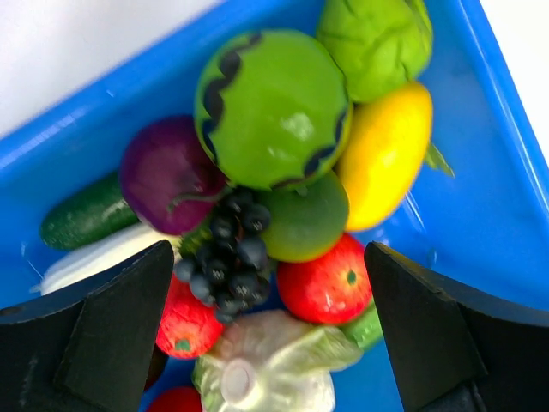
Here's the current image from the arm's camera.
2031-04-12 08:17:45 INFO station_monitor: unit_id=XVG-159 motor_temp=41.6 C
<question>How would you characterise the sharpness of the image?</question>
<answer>Slightly soft and blurry</answer>
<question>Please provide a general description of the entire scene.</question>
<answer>A blue container holds an assortment of colourful items resembling fruits and vegetables, including a striped green ball, a purple round item, a yellow oblong item and a cluster of dark grapes. Two black gripper fingers extend into the view from the bottom corners. A pale surface is visible beyond the container.</answer>
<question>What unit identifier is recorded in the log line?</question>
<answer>XVG-159</answer>
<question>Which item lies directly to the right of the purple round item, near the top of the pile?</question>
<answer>The green ball with dark stripes, resembling a watermelon, lies directly to its right.</answer>
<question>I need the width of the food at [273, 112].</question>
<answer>0.074 metres</answer>
